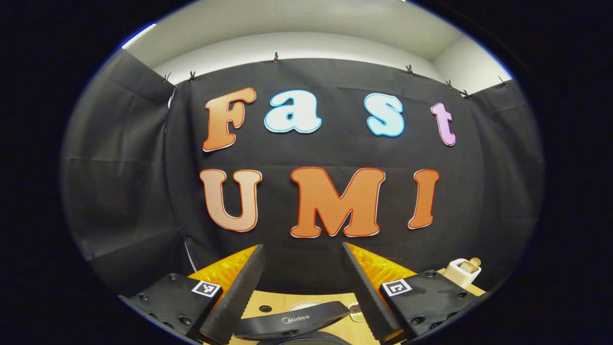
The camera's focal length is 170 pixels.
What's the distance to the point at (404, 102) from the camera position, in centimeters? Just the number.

64.3

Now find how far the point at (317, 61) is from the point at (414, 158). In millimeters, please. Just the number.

731

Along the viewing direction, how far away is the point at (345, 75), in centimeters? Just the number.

66.4

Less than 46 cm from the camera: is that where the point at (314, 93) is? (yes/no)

no

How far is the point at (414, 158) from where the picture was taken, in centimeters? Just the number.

62.3

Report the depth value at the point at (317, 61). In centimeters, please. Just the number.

67.3

